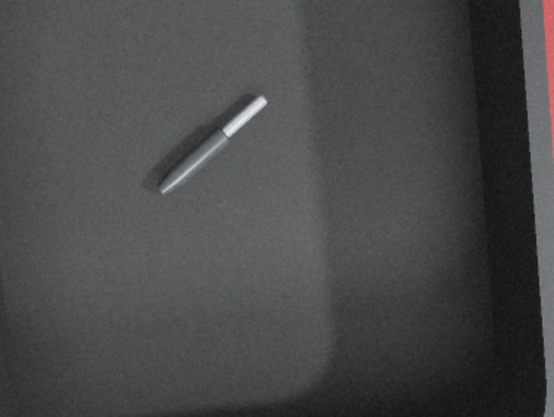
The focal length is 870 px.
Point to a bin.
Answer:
(287, 252)

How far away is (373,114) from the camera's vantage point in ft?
0.978

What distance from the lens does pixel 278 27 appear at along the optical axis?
0.294m

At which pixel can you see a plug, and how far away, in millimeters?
(206, 148), 290 millimeters

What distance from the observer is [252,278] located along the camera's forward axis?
302mm

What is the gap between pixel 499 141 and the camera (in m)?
0.278

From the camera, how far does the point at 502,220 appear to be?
11.17 inches

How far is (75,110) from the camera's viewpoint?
29.3 cm

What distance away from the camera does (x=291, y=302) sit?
0.303 metres

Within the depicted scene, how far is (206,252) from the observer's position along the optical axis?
300 millimetres
